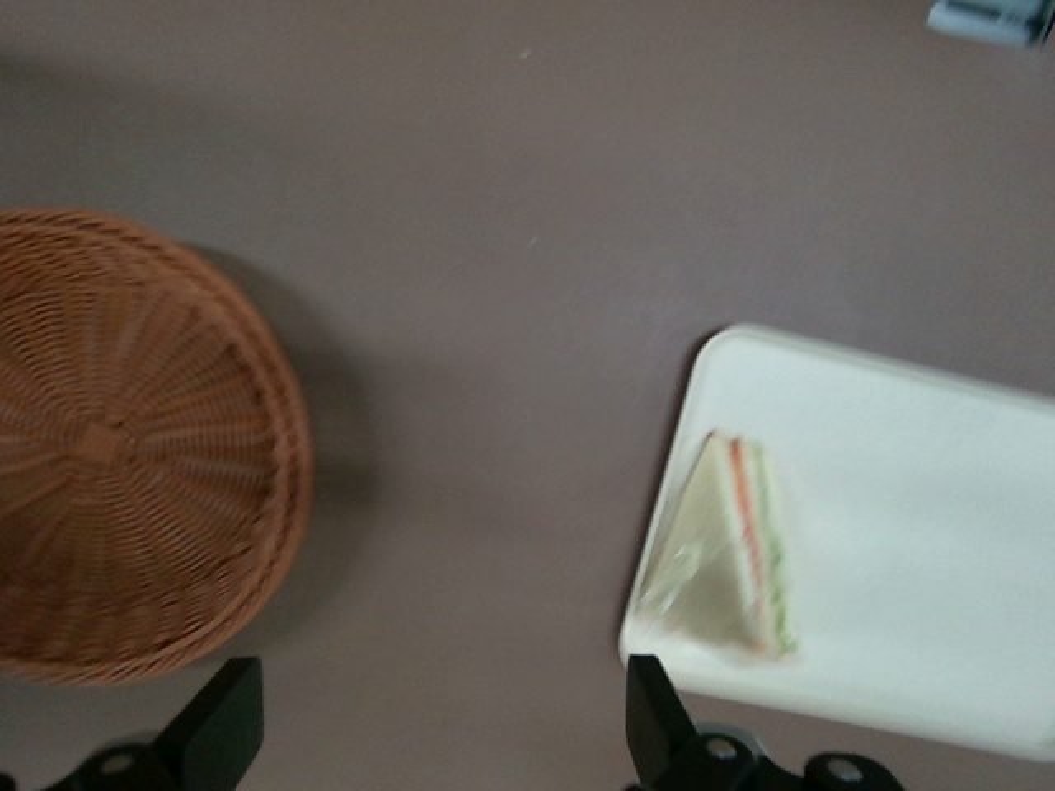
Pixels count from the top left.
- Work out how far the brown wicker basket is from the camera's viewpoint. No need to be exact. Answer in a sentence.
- The brown wicker basket appears at a camera distance of 17 inches.
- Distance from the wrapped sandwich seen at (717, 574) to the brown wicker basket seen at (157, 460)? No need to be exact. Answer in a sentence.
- The actual distance between the brown wicker basket seen at (157, 460) and the wrapped sandwich seen at (717, 574) is close to 16 inches.
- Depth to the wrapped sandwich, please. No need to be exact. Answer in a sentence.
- Measured from the camera, the wrapped sandwich is 18 inches away.
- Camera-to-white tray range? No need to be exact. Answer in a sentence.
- Seen from the camera, the white tray lies at a depth of 18 inches.
